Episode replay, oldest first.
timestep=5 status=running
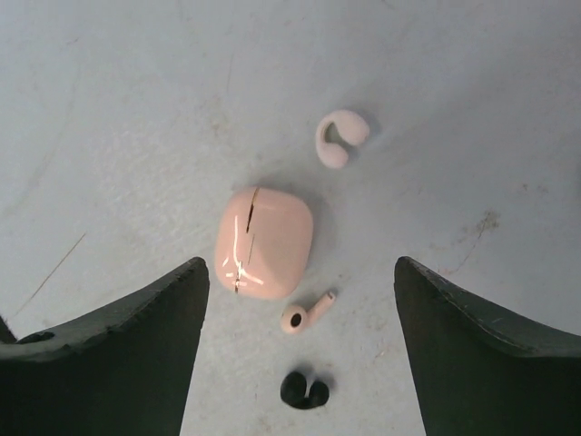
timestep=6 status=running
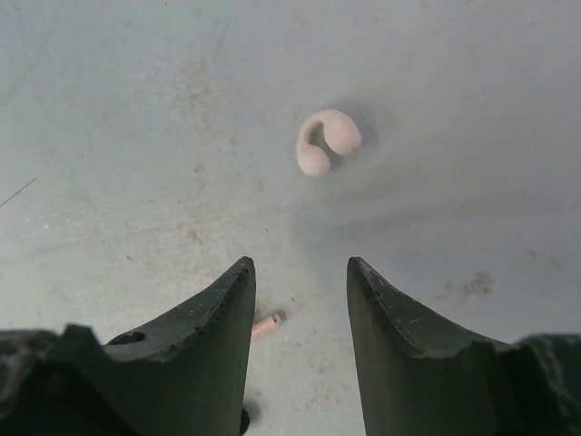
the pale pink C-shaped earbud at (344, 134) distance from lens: 5.9 inches
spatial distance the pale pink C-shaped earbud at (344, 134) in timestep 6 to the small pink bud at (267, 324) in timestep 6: 3.6 inches
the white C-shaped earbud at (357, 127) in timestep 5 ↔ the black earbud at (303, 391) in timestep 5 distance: 5.5 inches
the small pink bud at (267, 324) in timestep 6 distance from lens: 7.1 inches
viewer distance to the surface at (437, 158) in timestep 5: 7.5 inches
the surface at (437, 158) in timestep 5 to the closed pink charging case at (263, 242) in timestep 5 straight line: 3.7 inches
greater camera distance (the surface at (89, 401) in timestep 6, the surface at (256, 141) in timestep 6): the surface at (256, 141) in timestep 6
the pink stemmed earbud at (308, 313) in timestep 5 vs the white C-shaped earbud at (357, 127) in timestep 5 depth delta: 1.1 inches
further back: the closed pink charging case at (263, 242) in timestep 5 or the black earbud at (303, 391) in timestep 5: the black earbud
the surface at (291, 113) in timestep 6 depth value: 6.4 inches
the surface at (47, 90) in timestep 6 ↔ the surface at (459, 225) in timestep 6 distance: 7.6 inches
